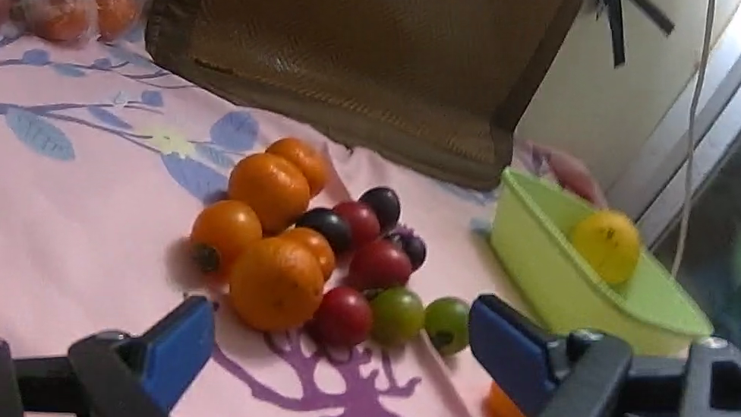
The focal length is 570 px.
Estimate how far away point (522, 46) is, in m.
0.526
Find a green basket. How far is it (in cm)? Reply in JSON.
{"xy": [579, 304], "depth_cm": 31.4}
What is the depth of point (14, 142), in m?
0.218
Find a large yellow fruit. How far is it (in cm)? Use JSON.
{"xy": [604, 240], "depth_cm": 42.2}
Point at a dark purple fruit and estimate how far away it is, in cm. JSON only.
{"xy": [318, 219], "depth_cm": 26.2}
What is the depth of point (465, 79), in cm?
52.6
